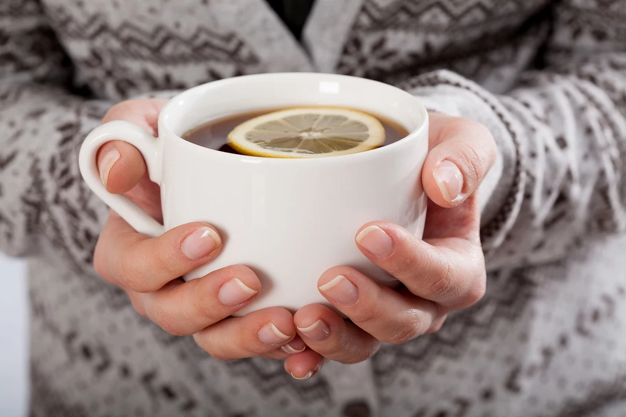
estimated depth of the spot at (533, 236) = 18.7 in
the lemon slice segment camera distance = 13.6 in
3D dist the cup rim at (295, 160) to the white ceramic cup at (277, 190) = 0.5 in
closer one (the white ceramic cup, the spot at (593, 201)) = The white ceramic cup
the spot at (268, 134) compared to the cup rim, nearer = The cup rim
